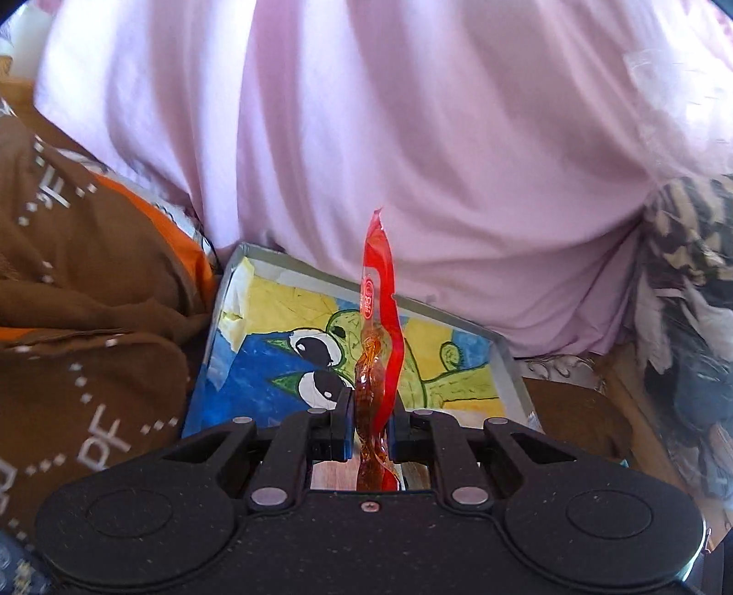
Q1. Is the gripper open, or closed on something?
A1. Closed on something

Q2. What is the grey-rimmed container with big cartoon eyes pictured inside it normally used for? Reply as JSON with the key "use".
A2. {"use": "holding or storing items"}

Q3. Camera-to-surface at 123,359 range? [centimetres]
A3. The camera depth at the surface at 123,359 is 13.6 cm.

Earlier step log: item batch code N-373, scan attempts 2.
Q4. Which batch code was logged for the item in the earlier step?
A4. N-373

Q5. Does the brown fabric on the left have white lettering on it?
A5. Yes, it does

